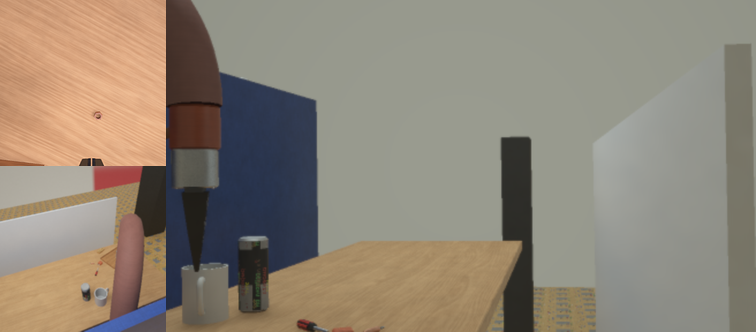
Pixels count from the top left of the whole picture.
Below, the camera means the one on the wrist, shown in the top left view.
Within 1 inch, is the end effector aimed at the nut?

Yes

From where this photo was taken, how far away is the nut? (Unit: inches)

9.7

